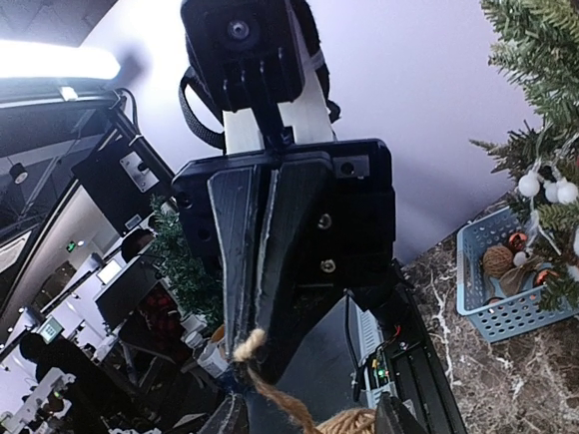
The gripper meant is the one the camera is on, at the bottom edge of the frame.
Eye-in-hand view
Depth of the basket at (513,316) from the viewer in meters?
Around 0.385 metres.
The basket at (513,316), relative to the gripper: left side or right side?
Right.
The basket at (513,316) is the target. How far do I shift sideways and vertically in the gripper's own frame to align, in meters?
Right: 0.263 metres, then down: 0.169 metres.
